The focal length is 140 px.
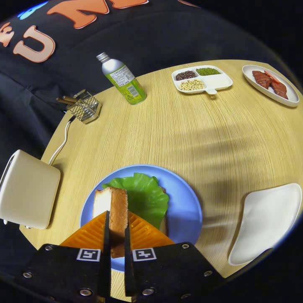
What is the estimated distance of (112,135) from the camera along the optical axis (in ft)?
1.19

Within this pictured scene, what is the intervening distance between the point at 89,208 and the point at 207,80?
437mm

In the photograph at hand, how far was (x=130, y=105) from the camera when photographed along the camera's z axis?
1.344 ft

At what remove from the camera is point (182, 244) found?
0.229 feet

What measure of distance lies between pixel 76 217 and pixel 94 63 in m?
0.77

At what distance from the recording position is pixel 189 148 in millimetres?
247

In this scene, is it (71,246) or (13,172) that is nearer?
(71,246)

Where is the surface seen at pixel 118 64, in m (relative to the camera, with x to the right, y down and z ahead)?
(-0.064, -0.254, 0.276)

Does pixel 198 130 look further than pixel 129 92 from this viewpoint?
No

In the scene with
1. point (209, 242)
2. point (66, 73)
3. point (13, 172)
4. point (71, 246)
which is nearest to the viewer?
point (71, 246)

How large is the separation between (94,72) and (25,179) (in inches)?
27.78

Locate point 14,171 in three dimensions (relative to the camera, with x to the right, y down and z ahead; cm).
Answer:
(-31.0, 5.1, 19.8)

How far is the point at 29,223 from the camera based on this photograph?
0.20 meters

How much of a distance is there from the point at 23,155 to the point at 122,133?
0.895 feet

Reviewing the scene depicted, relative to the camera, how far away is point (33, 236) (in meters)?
0.25

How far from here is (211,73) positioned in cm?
30.8

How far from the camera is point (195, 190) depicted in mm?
201
